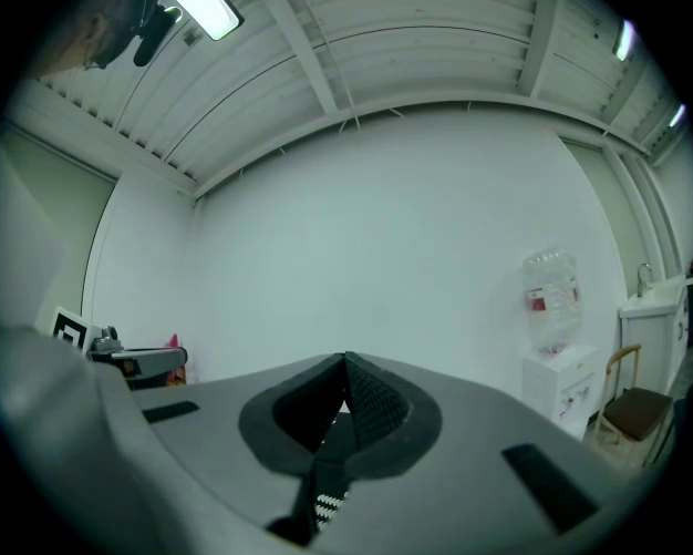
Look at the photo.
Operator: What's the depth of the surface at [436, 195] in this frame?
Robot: Roughly 863 millimetres.
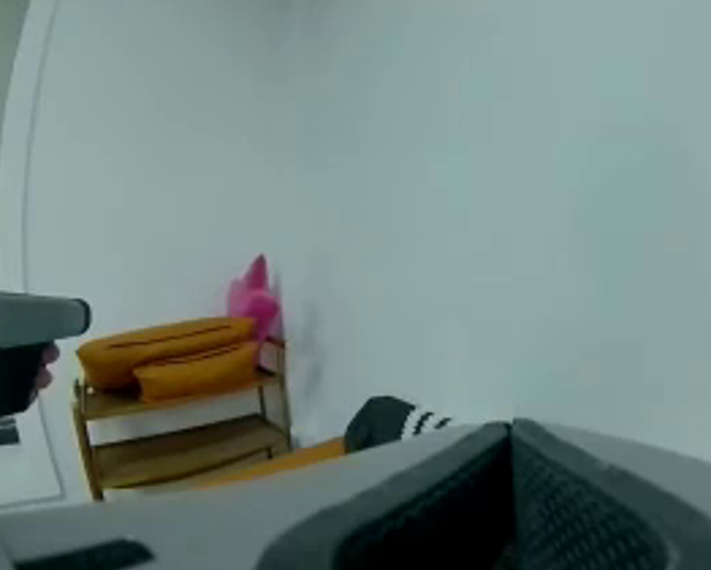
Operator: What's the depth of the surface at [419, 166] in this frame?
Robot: Roughly 1098 millimetres.
